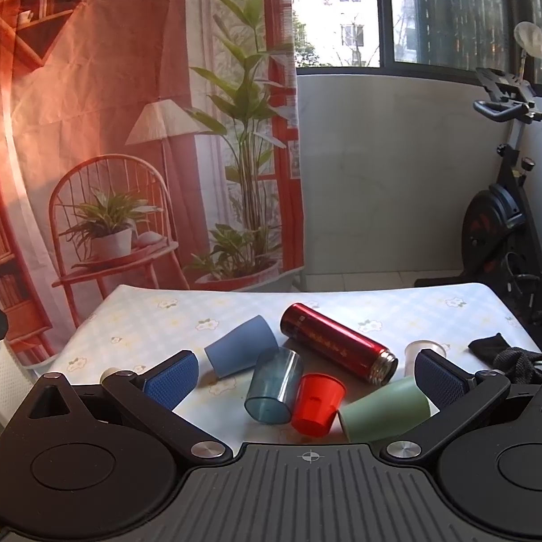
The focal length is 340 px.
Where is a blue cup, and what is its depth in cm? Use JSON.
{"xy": [241, 347], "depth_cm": 48.9}
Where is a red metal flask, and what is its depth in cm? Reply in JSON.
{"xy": [338, 342], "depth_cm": 49.0}
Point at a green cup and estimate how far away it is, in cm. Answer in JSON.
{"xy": [385, 412], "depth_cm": 36.6}
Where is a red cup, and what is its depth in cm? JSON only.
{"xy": [318, 403], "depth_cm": 39.3}
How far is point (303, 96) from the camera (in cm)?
129.0
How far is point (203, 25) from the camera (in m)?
0.790
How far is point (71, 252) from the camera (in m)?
0.863
